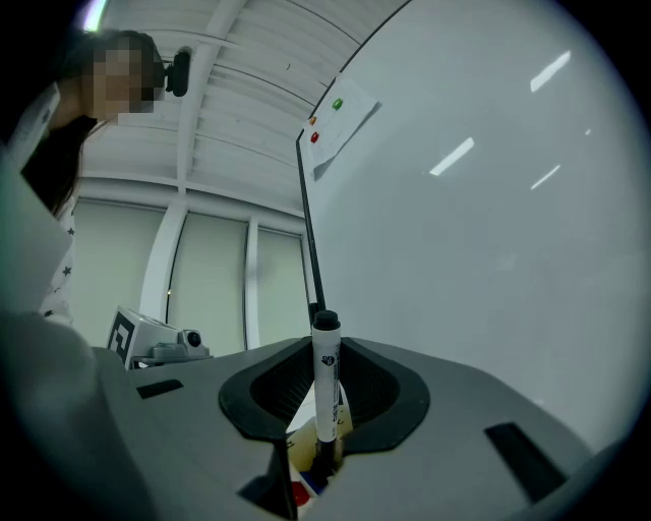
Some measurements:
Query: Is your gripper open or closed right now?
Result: It looks mostly closed, with the fingers around a marker.
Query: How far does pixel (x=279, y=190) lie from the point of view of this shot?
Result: 192 centimetres
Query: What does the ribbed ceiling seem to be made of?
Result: It seems to be made of white-painted corrugated metal.
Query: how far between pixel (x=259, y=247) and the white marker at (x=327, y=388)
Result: 202 centimetres
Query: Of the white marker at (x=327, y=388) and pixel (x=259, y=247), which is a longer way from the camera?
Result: Pixel (x=259, y=247)
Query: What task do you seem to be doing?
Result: Handling a marker near a whiteboard.
